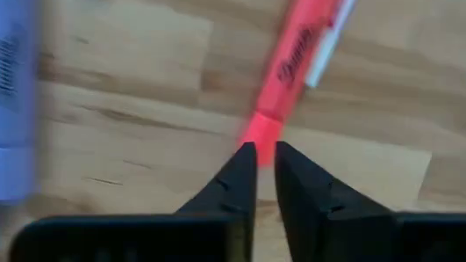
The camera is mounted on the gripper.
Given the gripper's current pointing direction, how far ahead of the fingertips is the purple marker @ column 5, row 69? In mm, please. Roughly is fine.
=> 18 millimetres
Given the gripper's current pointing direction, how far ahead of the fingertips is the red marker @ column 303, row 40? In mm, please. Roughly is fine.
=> 40 millimetres
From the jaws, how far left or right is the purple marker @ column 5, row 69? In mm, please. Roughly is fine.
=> Left: 108 millimetres
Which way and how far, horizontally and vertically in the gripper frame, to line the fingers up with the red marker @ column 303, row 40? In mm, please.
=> Right: 19 millimetres, up: 37 millimetres
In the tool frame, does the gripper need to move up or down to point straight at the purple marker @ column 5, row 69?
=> Up
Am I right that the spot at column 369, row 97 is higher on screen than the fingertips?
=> Yes
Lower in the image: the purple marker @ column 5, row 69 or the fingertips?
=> The fingertips
